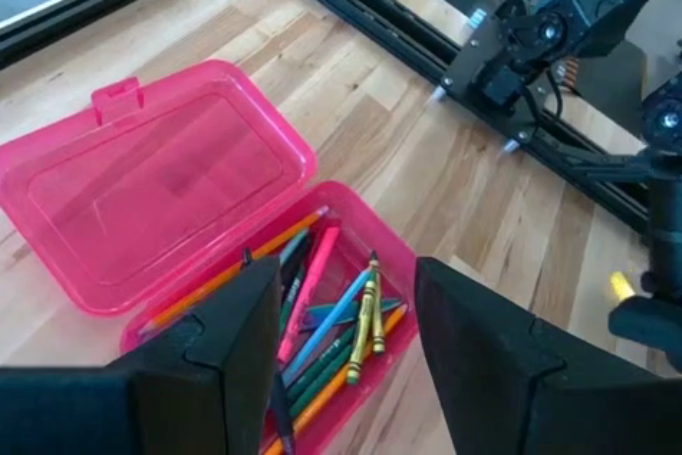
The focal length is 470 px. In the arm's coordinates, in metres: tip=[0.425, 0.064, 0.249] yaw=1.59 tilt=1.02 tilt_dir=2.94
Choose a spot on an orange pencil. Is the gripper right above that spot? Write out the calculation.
Orange pencil: pixel (339, 382)
Going straight down, the gripper lands at: (200, 443)
Offset right in the picture ≈ 0.090 m
Offset up in the picture ≈ 0.041 m
Picture right, in the arm's axes = (cos(yaw), sin(yaw)) = (cos(1.59), sin(1.59)) = (-0.019, 1.000)
Picture up, in the arm's axes = (-sin(yaw), cos(yaw)) = (-1.000, -0.019)
Move = offset right × picture right + offset up × picture up = 0.090 × (-0.019, 1.000) + 0.041 × (-1.000, -0.019) = (-0.043, 0.089) m
Target = tip + move = (0.425, 0.064) + (-0.043, 0.089) = (0.382, 0.153) m
Length of the move = √((-0.043)² + 0.089²) = 0.099 m
Lined up (within 0.02 m)? 0.099 ≥ 0.02, so no
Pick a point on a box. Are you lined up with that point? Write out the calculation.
Box: pixel (157, 183)
Going straight down, the gripper lands at: (200, 443)
Offset right in the picture ≈ -0.063 m
Offset up in the picture ≈ 0.186 m
Picture right, in the arm's axes = (cos(yaw), sin(yaw)) = (cos(1.59), sin(1.59)) = (-0.019, 1.000)
Picture up, in the arm's axes = (-sin(yaw), cos(yaw)) = (-1.000, -0.019)
Move = offset right × picture right + offset up × picture up = -0.063 × (-0.019, 1.000) + 0.186 × (-1.000, -0.019) = (-0.185, -0.067) m
Target = tip + move = (0.425, 0.064) + (-0.185, -0.067) = (0.240, -0.003) m
Length of the move = √((-0.185)² + (-0.067)²) = 0.197 m
Lined up (within 0.02 m)? 0.197 ≥ 0.02, so no
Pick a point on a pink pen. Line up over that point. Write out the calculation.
Pink pen: pixel (329, 237)
Going straight down, the gripper lands at: (200, 443)
Offset right in the picture ≈ 0.083 m
Offset up in the picture ≈ 0.159 m
Picture right, in the arm's axes = (cos(yaw), sin(yaw)) = (cos(1.59), sin(1.59)) = (-0.019, 1.000)
Picture up, in the arm's axes = (-sin(yaw), cos(yaw)) = (-1.000, -0.019)
Move = offset right × picture right + offset up × picture up = 0.083 × (-0.019, 1.000) + 0.159 × (-1.000, -0.019) = (-0.161, 0.080) m
Target = tip + move = (0.425, 0.064) + (-0.161, 0.080) = (0.264, 0.144) m
Length of the move = √((-0.161)² + 0.080²) = 0.180 m
Already lined up (within 0.02 m)? 0.180 ≥ 0.02, so no
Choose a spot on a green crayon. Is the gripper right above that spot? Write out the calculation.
Green crayon: pixel (342, 342)
Going straight down, the gripper lands at: (200, 443)
Offset right in the picture ≈ 0.094 m
Offset up in the picture ≈ 0.073 m
Picture right, in the arm's axes = (cos(yaw), sin(yaw)) = (cos(1.59), sin(1.59)) = (-0.019, 1.000)
Picture up, in the arm's axes = (-sin(yaw), cos(yaw)) = (-1.000, -0.019)
Move = offset right × picture right + offset up × picture up = 0.094 × (-0.019, 1.000) + 0.073 × (-1.000, -0.019) = (-0.075, 0.093) m
Target = tip + move = (0.425, 0.064) + (-0.075, 0.093) = (0.350, 0.157) m
Length of the move = √((-0.075)² + 0.093²) = 0.119 m
Lined up (within 0.02 m)? 0.119 ≥ 0.02, so no
